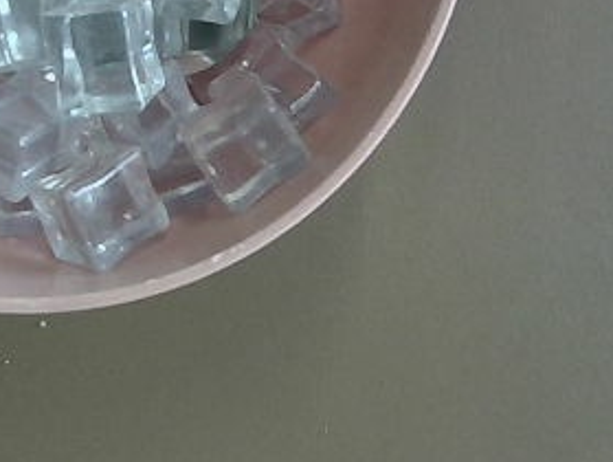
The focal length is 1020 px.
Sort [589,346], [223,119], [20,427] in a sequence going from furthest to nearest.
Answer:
[589,346] → [20,427] → [223,119]

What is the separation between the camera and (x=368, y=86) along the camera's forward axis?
0.25 metres

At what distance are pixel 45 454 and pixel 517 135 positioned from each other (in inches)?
7.21

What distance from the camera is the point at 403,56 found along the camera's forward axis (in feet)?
0.78

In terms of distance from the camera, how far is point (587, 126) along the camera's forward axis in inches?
13.35

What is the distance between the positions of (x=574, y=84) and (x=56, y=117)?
179mm

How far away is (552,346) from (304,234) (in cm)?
9.0

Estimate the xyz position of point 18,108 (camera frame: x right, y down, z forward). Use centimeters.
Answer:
(-6.8, -2.9, 23.5)

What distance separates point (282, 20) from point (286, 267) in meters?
0.09

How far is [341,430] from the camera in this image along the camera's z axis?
1.097ft

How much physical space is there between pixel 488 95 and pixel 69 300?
0.17 meters

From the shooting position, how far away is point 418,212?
333 millimetres

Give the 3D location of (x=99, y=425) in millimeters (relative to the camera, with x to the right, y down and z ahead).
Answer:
(-66, 62, 322)

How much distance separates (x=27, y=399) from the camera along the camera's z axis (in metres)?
0.32

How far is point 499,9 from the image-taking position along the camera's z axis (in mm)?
331

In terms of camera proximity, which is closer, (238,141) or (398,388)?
(238,141)

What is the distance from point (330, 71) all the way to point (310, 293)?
8.6 cm

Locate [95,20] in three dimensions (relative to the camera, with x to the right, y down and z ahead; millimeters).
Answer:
(-48, -48, 226)

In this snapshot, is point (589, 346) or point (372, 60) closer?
point (372, 60)

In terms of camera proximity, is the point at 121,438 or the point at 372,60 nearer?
the point at 372,60

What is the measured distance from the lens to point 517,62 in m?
0.33

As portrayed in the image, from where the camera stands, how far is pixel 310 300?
0.33 m

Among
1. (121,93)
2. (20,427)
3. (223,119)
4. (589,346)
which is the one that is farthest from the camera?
(589,346)
